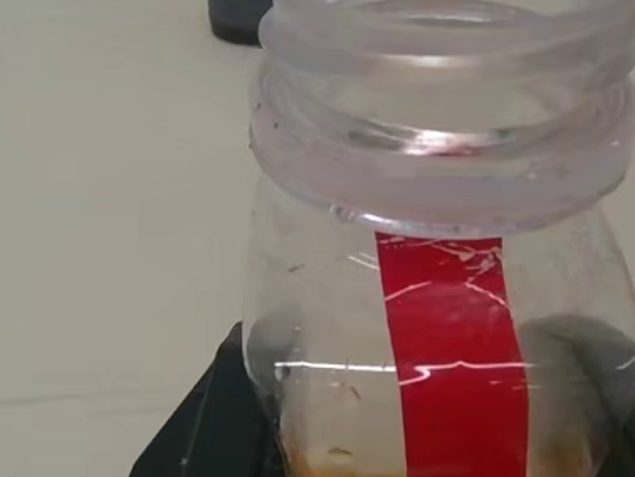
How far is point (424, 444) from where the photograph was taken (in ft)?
0.196

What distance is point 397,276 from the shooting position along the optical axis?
6.8cm

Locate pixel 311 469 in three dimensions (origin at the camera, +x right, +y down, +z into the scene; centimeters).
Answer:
(-0.1, 2.3, 6.4)

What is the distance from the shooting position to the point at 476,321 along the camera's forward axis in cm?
6.3

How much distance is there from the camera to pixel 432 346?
0.062 metres

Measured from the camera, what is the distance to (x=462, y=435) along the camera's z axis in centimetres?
5.9

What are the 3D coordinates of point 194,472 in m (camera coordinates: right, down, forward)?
(-0.011, 0.022, 0.061)

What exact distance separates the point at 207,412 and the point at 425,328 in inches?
0.93

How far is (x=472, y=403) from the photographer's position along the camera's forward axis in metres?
0.059

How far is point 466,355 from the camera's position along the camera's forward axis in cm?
6.1

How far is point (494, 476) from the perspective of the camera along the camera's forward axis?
6.0 cm
